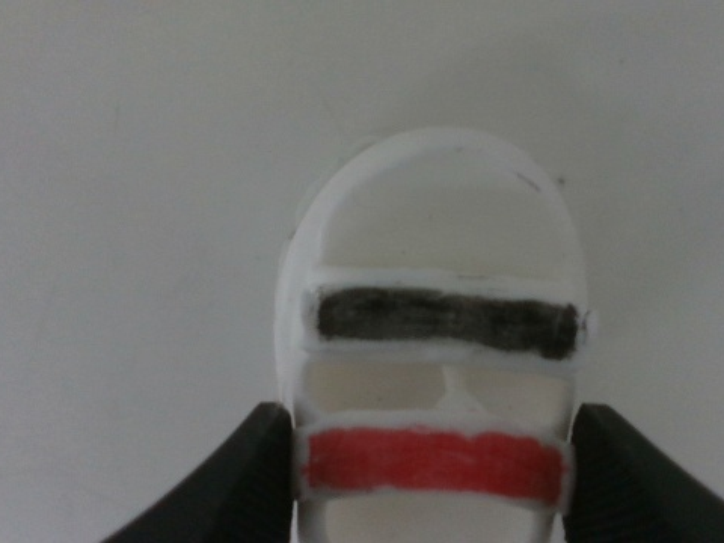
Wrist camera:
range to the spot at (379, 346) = 9.9 centimetres
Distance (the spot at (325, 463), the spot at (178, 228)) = 6.1 centimetres
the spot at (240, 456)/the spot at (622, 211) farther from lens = The spot at (622, 211)
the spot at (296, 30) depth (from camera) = 12.8 centimetres
